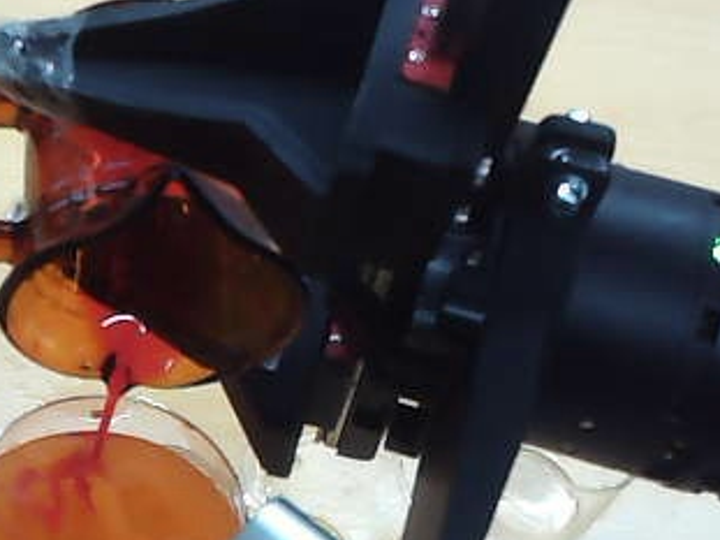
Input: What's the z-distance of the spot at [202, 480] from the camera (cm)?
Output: 26.0 centimeters.
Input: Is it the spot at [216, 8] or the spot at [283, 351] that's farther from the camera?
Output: The spot at [283, 351].
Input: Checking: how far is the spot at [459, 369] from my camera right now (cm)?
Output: 19.0 centimeters.
